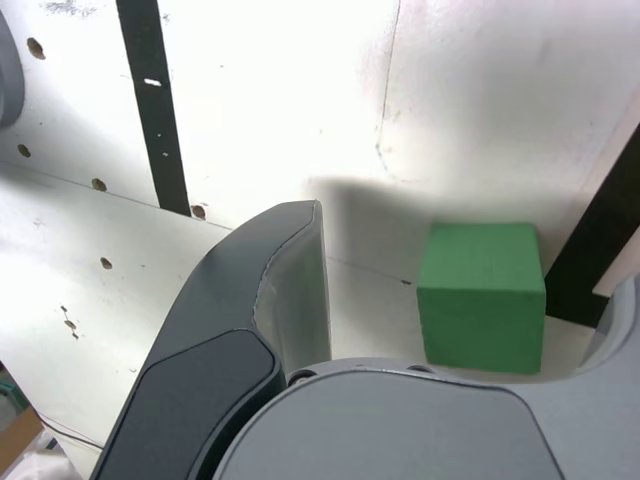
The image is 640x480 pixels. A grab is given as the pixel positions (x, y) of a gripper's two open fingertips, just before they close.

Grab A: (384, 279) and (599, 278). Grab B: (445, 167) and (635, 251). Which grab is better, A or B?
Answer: A

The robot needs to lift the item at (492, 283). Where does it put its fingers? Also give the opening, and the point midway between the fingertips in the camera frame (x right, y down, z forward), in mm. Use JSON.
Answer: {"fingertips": [[401, 275], [569, 280]], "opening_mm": 62, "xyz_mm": [65, 15, 156]}

